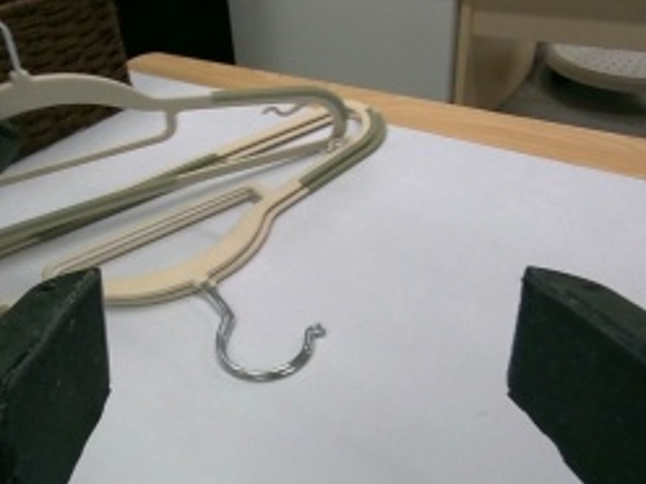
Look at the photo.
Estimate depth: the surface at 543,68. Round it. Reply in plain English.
Approximately 2.02 m.
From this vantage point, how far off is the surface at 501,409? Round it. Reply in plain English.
That's 0.25 m.
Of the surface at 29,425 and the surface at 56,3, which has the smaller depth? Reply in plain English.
Looks like the surface at 29,425.
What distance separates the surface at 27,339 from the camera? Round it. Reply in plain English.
About 0.07 m.
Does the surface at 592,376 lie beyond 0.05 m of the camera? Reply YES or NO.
YES
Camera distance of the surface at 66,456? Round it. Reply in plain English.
Looks like 0.08 m.
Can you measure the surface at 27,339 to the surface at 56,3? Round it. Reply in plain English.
About 0.47 m, straight-line.
